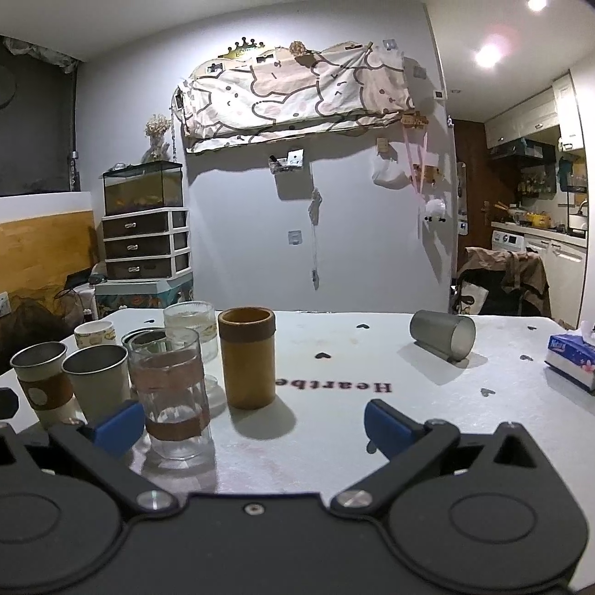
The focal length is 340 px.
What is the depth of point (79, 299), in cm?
128.0
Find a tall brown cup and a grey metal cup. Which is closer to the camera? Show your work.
Tall brown cup: at (246, 329), depth ≈ 40.2 cm
Grey metal cup: at (449, 333), depth ≈ 49.0 cm
Comparison: 40.2 < 49.0
Answer: tall brown cup
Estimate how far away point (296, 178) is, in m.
1.272
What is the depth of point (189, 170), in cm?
136.8
